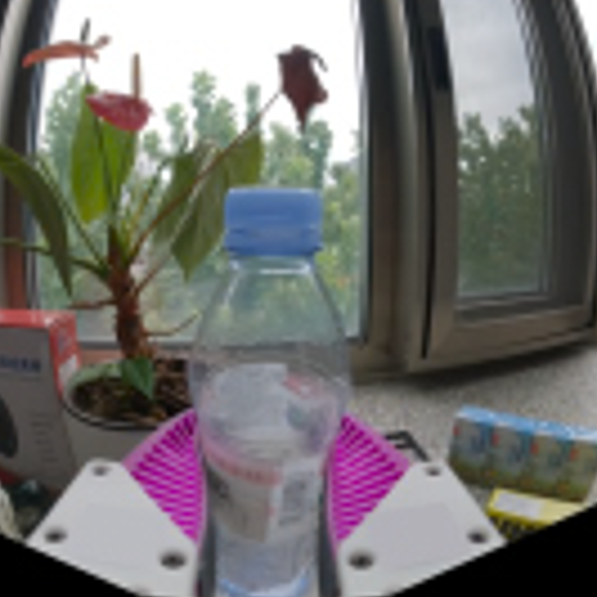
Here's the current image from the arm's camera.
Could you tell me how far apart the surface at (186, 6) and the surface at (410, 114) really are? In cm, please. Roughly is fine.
46 cm
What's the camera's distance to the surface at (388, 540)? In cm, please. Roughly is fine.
7 cm
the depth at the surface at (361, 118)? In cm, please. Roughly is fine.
67 cm
